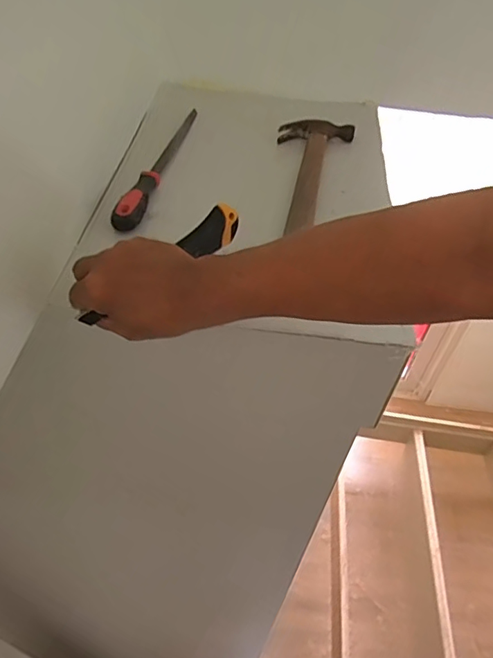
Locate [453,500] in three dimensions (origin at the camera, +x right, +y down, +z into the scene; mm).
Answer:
(1033, 854, 2545)

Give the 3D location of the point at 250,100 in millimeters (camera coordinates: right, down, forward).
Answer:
(6, -338, 756)

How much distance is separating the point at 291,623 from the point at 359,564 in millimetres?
401

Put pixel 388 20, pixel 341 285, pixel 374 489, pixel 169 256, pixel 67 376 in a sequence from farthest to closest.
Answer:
pixel 374 489 → pixel 67 376 → pixel 388 20 → pixel 169 256 → pixel 341 285

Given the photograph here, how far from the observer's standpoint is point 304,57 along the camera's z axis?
797mm

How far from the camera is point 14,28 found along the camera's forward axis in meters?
0.891

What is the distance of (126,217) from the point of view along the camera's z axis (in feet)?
1.788

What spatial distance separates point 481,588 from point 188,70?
7.972ft

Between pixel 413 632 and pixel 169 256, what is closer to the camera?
pixel 169 256

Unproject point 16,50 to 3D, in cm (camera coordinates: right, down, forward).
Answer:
(-40.9, -49.5, 90.8)

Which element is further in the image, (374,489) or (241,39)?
(374,489)

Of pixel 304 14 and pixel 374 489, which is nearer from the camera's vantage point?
pixel 304 14

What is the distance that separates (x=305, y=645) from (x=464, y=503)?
1.049 meters

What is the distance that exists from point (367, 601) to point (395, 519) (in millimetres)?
458

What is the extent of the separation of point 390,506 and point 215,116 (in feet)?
7.657

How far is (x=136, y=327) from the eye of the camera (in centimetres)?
42.1

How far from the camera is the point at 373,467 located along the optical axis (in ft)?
8.627

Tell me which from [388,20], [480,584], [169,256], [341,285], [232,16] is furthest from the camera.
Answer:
[480,584]

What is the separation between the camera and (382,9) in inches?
26.98

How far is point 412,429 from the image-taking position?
94.45 inches

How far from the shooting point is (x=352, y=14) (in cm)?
70.3

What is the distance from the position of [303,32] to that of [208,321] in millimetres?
573

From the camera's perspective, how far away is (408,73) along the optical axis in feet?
2.558
